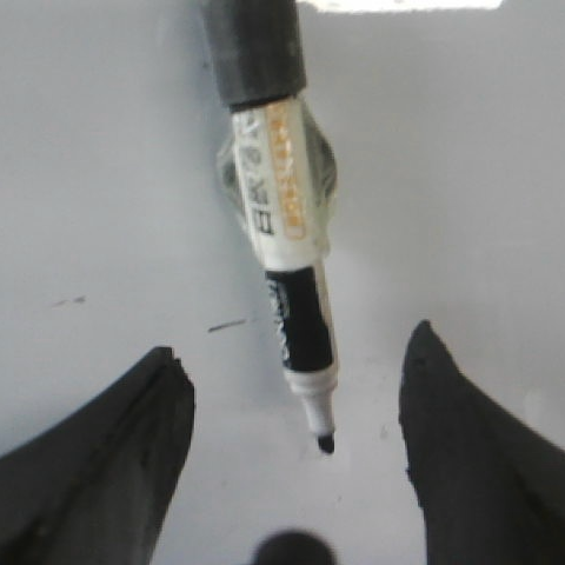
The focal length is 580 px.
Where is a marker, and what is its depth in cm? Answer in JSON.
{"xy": [253, 34], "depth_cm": 11.3}
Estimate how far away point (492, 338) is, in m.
0.175
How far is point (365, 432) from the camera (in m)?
0.186
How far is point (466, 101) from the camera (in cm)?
14.8
